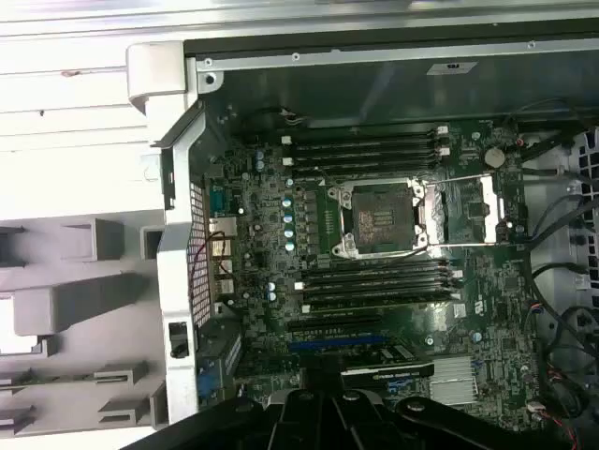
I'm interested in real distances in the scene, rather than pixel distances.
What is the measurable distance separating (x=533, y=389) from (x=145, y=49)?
0.43m

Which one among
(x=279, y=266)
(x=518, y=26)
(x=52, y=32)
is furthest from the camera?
(x=52, y=32)

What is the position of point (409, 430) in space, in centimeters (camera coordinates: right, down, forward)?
(3.2, 5.8, 10.6)

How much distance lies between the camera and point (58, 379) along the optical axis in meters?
0.35

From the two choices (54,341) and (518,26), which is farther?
(54,341)

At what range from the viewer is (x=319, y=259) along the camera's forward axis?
0.36 meters

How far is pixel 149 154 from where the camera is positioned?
0.37 metres

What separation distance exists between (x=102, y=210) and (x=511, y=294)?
1.364ft

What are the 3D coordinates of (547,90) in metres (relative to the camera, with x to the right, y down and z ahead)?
(0.202, -0.113, 0.297)

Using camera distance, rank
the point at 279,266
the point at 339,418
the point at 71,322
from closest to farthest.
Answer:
the point at 339,418
the point at 71,322
the point at 279,266

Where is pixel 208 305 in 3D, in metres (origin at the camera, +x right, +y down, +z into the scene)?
(-0.077, 0.063, 0.311)

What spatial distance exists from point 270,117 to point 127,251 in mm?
192

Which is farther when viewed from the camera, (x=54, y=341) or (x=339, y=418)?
(x=54, y=341)

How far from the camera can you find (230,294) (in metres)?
0.35

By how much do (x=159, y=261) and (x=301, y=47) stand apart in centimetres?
14.5

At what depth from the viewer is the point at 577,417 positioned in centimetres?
34.9

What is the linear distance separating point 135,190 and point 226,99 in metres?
0.17

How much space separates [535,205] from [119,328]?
0.44 m

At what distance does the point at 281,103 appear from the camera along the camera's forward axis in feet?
0.95

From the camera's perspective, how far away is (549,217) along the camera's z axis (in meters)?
0.38

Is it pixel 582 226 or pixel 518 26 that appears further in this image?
pixel 582 226

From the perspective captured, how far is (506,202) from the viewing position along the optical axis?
36.3 cm

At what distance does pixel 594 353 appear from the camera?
345 mm
